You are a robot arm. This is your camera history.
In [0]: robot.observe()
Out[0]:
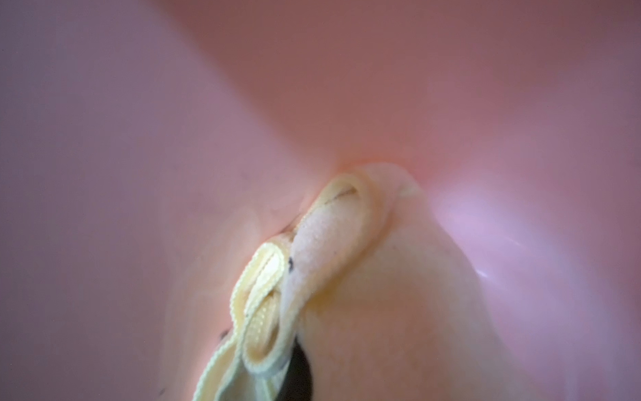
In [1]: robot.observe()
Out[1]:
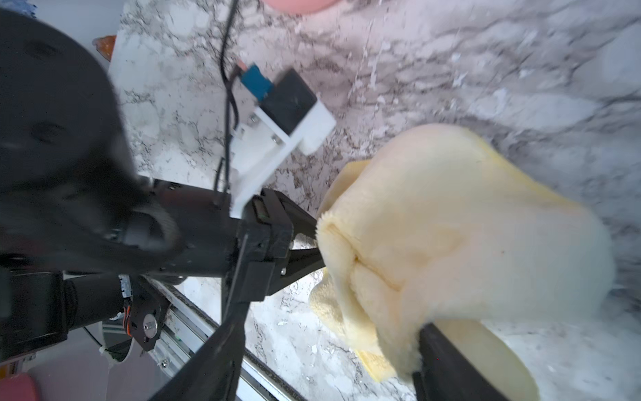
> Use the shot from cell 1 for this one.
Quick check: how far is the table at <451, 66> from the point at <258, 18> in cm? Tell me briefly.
roughly 23.7 cm
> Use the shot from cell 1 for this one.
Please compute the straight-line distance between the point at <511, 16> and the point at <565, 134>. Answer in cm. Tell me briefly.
Roughly 9.5 cm in a straight line.
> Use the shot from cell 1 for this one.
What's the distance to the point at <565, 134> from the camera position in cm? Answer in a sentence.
The point at <565, 134> sits about 16.0 cm away.
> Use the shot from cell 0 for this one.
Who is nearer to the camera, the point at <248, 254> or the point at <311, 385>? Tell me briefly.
Should be the point at <311, 385>.
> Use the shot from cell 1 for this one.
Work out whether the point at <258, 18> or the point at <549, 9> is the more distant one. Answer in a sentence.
The point at <258, 18> is the more distant one.
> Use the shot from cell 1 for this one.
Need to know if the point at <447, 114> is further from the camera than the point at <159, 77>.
No.
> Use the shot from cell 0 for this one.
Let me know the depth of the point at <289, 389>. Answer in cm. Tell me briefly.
Looks like 6.3 cm.
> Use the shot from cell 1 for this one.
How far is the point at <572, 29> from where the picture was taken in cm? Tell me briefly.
Depth: 16.2 cm.
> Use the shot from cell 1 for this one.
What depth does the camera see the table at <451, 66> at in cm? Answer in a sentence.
It's about 19.3 cm away.
